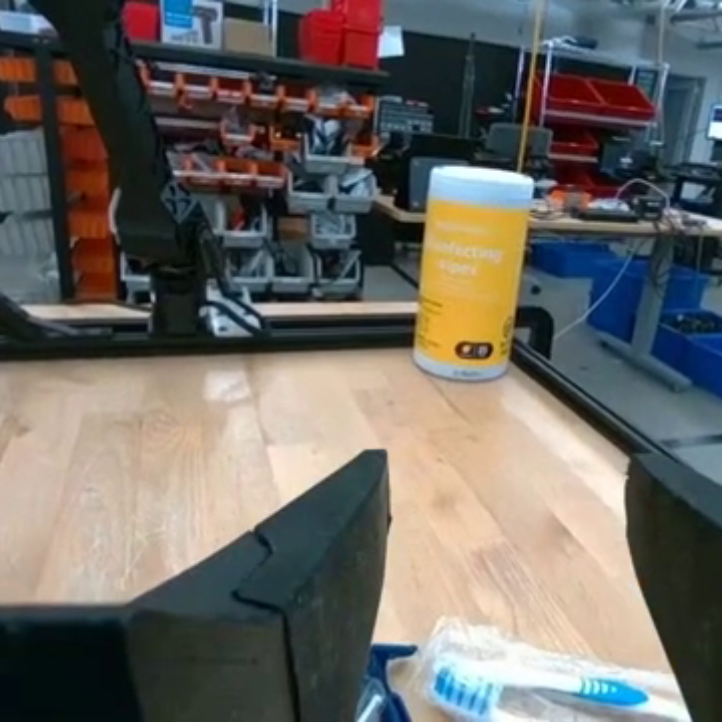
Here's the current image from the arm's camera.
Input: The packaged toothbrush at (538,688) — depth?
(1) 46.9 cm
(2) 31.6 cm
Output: 2
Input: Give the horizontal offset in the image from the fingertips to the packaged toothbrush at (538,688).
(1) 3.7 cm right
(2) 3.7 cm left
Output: 1
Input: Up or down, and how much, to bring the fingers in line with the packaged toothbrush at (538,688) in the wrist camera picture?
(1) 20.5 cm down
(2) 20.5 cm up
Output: 1
